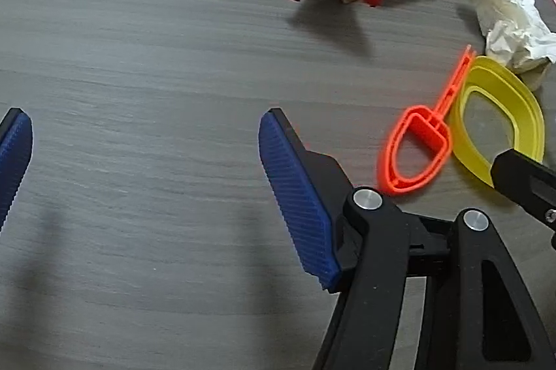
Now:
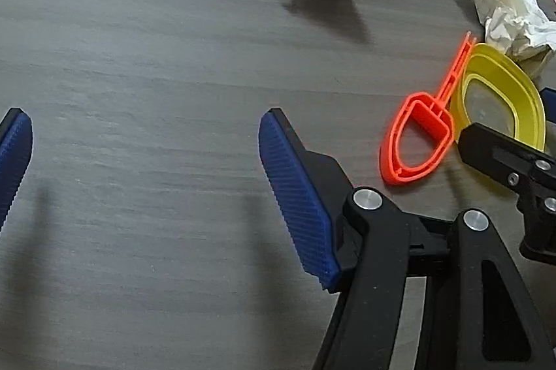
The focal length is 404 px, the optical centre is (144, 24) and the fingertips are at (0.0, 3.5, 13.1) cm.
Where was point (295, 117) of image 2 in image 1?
[295, 118]
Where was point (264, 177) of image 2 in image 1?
[264, 180]
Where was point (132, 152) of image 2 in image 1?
[136, 159]
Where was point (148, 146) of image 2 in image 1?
[151, 154]
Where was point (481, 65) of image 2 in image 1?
[481, 77]
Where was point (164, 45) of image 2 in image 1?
[167, 56]
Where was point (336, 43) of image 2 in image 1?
[337, 55]
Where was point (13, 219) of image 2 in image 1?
[15, 220]
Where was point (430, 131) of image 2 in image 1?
[427, 143]
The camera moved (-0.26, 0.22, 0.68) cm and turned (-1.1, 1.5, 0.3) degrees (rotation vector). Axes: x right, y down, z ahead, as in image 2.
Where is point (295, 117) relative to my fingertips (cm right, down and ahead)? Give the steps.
Same point in image 1: (295, 118)
Lens distortion: large, but it has little effect on this depth
Corrected for the turn = (295, 118) rotated by (1.1, -1.5, -0.3) degrees = (283, 108)
Shift in x = 283 - 295 = -12 px
Pixels from centre = 283 - 144 = 139 px
Depth = (focal length * move right - pixels from centre * move ahead) / shift = (404 * (-0.26) - 139 * 0.68) / (-12) = (-105.04 - 94.52) / (-12) = -199.56 / (-12) = 16.6 cm
Right of the camera ~ 6.7 cm
Down from the camera ~ 4.1 cm
Offset = (right, down, depth) - fingertips = (6.7, 4.1, 16.6) - (0.0, 3.5, 13.1) = (6.7, 0.6, 3.5) cm
Would the fingertips close on that exact spot? no
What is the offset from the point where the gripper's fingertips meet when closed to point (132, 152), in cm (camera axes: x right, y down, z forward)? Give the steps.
Same point in image 1: (136, 159)
Lens distortion: small
Corrected for the turn = (136, 159) rotated by (1.1, -1.5, -0.3) degrees = (126, 151)
Shift in x = 126 - 132 = -6 px, too small to triangulate
Estimated depth ~ 14.5 cm
Right of the camera ~ -0.4 cm
Down from the camera ~ 4.8 cm
Offset = (right, down, depth) - fingertips = (-0.4, 4.8, 14.5) - (0.0, 3.5, 13.1) = (-0.4, 1.3, 1.4) cm
Would the fingertips close on that exact spot? maybe
